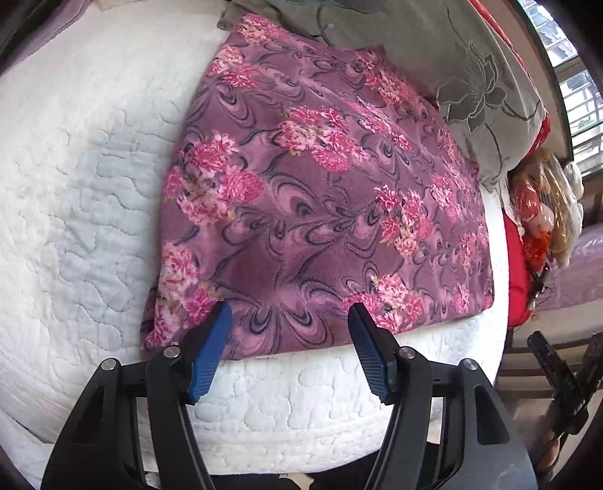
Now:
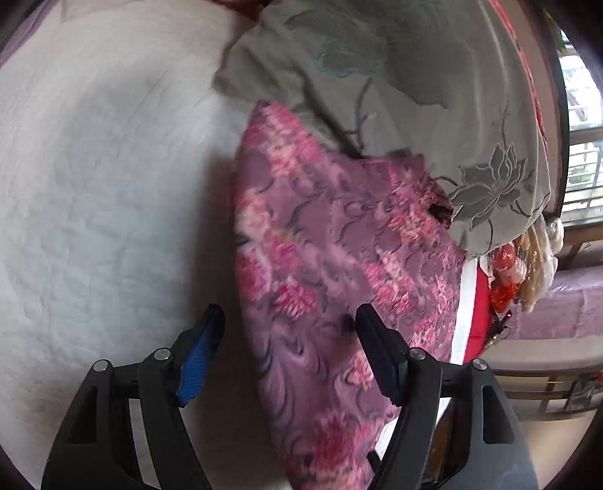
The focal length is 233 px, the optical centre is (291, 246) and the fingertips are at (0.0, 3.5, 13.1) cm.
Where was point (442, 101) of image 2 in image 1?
[382, 8]
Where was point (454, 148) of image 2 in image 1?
[413, 44]
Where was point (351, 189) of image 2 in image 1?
[317, 53]
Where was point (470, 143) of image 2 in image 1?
[425, 38]
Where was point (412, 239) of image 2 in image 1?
[395, 101]
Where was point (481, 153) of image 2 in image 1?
[443, 50]
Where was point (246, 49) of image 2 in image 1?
[236, 4]
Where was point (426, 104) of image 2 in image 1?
[370, 12]
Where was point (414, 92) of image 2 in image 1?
[356, 6]
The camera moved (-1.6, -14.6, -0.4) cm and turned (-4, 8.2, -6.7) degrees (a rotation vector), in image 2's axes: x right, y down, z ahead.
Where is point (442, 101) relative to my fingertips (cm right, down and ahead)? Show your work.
In image 1: (382, 8)
Lens distortion: too large to triangulate
Depth ≈ 14.4 cm
Right of the camera ≈ 13.4 cm
Down from the camera ≈ -12.9 cm
Offset = (right, down, depth) - fingertips = (13.4, -12.9, 14.4) - (0.0, 3.5, 13.1) = (13.4, -16.4, 1.3) cm
Between the fingers? no
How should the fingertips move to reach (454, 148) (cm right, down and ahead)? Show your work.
In image 1: (413, 44)
Lens distortion: too large to triangulate
Depth ≈ 18.4 cm
Right of the camera ≈ 17.2 cm
Down from the camera ≈ -10.3 cm
Offset = (right, down, depth) - fingertips = (17.2, -10.3, 18.4) - (0.0, 3.5, 13.1) = (17.2, -13.8, 5.3) cm
Between the fingers? no
